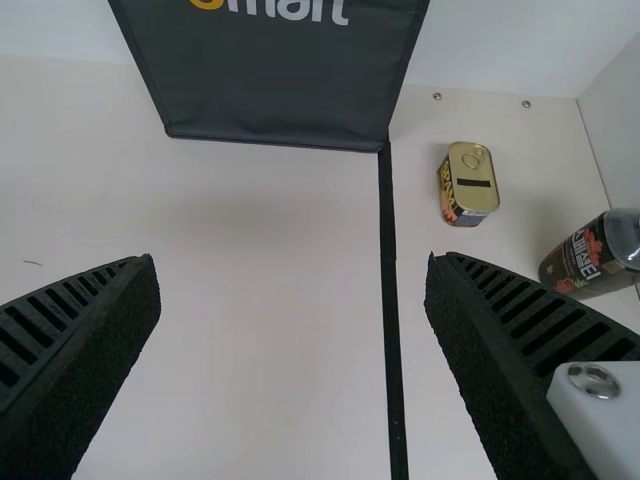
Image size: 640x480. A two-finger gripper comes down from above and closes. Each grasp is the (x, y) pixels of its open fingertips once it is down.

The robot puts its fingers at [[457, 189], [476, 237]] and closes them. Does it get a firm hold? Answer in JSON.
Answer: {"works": false, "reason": "finger_hits_object"}

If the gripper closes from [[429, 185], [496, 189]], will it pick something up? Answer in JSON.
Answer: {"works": true}

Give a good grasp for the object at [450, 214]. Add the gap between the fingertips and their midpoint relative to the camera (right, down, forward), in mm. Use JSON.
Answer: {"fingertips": [[439, 208], [493, 216]], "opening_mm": 70, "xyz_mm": [183, -34, 491]}

